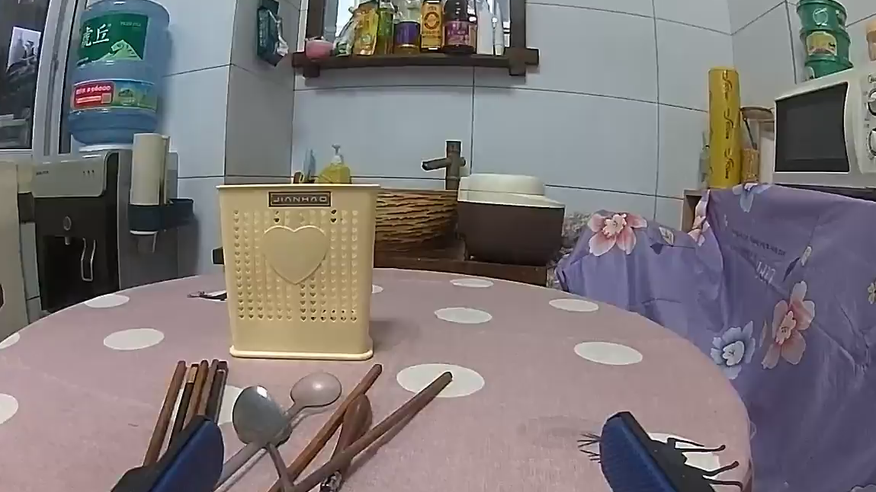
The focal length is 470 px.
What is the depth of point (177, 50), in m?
1.075
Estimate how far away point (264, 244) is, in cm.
38.5
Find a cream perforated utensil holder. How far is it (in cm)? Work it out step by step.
Location: (296, 244)
Endpoints: (226, 271), (372, 271)
Size in pixels = 372 - 226 = 146 px
Actual size ≈ 13.0 cm
Distance from the camera = focal length · actual size / size in pixels = 470 · 13.0 / 146 = 41.8 cm
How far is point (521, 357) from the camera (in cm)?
43.4
